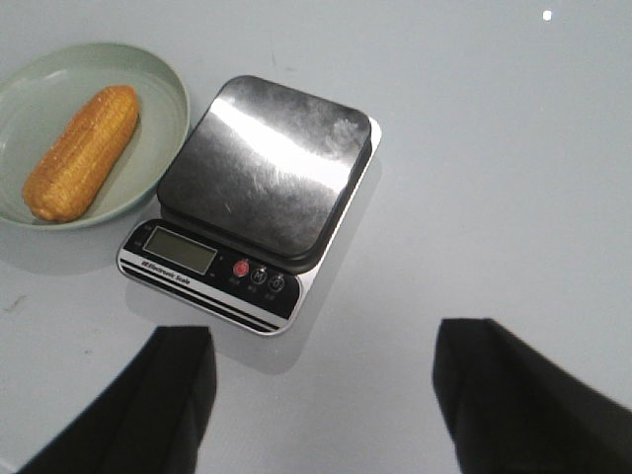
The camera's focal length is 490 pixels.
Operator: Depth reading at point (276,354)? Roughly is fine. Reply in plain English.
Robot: In camera coordinates, point (276,354) has a depth of 35 centimeters.
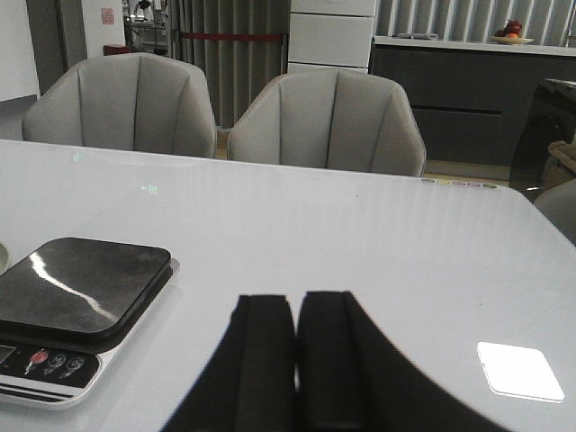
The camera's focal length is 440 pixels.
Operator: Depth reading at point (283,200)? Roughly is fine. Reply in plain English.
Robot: In camera coordinates, point (283,200) has a depth of 73 centimeters.
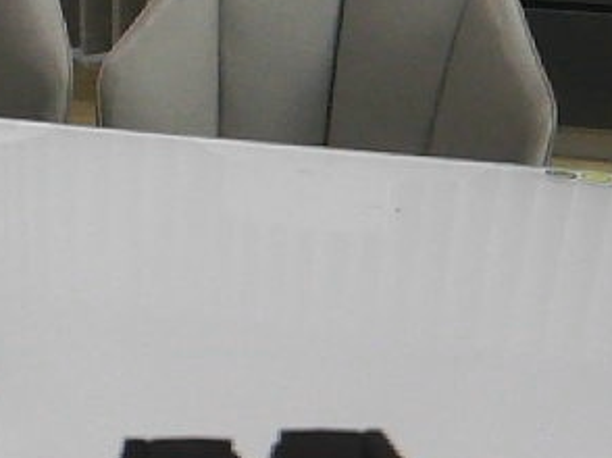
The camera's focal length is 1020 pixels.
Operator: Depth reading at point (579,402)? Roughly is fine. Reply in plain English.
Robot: In camera coordinates, point (579,402) has a depth of 53 centimeters.
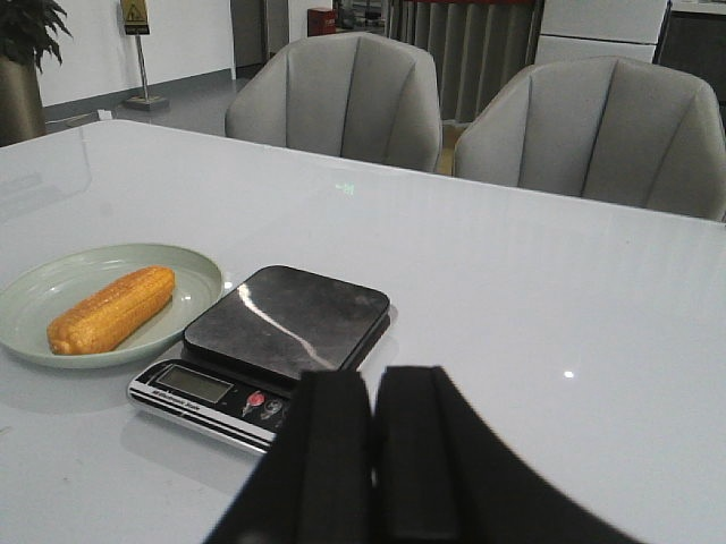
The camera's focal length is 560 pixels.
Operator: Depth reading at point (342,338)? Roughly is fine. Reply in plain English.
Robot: In camera coordinates, point (342,338) has a depth of 45 centimeters.
